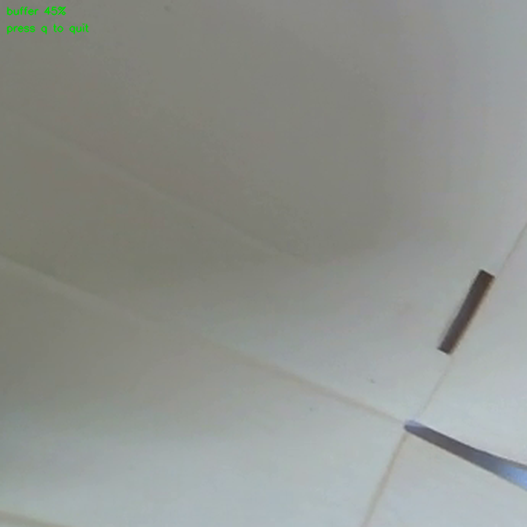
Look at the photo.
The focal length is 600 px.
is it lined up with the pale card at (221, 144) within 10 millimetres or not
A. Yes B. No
B
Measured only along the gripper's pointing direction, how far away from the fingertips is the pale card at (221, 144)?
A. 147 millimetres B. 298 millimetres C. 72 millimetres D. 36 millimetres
D
